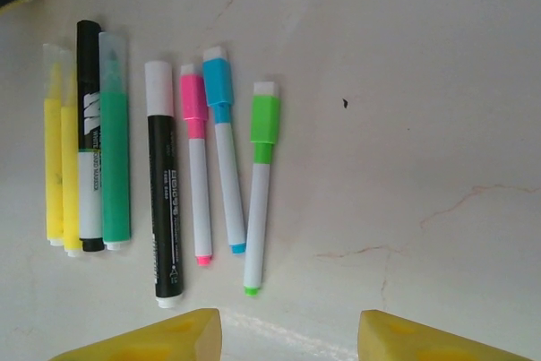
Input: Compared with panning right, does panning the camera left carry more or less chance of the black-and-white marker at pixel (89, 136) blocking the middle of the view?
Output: more
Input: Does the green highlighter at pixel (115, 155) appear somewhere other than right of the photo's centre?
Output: yes
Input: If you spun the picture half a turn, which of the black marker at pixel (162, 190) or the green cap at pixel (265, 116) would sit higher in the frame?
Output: the black marker
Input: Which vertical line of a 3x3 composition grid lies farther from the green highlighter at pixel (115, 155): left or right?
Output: right
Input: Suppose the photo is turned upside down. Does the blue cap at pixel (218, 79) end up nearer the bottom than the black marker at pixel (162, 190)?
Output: yes
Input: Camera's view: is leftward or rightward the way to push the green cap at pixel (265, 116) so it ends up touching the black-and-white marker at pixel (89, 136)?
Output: leftward
